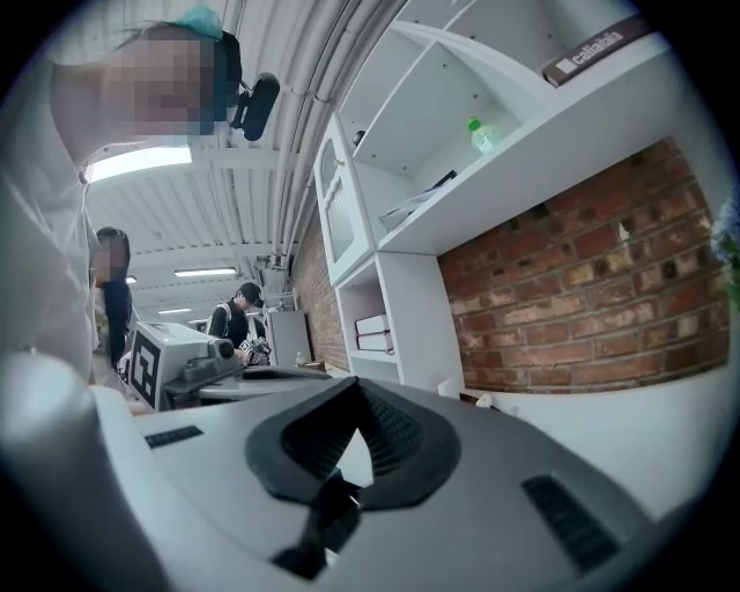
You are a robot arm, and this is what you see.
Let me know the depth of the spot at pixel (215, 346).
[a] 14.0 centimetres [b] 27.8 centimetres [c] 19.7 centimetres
[a]
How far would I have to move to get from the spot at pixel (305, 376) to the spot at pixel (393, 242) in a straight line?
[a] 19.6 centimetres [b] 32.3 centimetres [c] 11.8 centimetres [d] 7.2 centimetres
[b]
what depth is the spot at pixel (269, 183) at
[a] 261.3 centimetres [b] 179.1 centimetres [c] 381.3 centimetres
[b]
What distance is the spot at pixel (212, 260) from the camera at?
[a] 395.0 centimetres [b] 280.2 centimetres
[b]
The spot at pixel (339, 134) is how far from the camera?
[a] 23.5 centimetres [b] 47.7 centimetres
[b]
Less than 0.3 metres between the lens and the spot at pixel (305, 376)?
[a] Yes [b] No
[a]
